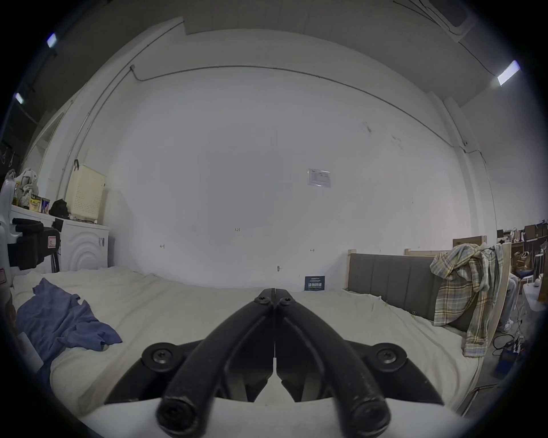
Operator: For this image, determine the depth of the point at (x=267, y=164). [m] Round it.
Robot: 1.35 m.
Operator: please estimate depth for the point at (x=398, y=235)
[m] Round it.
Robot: 1.42 m.
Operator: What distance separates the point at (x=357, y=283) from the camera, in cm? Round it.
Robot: 102 cm.
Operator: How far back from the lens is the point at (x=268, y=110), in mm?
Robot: 1451 mm.
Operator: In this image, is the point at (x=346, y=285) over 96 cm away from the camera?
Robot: Yes.
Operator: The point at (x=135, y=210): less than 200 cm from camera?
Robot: Yes.
